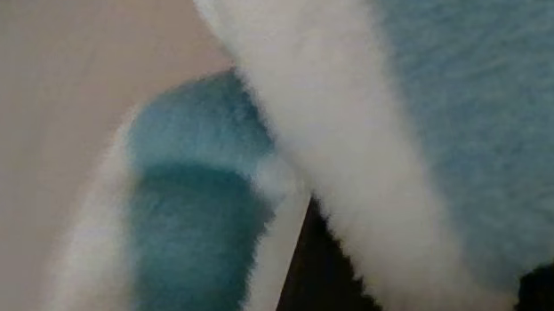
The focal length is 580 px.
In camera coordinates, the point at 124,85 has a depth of 198 mm.
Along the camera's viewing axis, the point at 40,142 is 199 mm out.
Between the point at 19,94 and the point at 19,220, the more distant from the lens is the point at 19,94.
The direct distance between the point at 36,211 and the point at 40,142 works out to 25 mm.
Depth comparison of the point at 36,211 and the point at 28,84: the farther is the point at 28,84.
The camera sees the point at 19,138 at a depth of 204 mm.
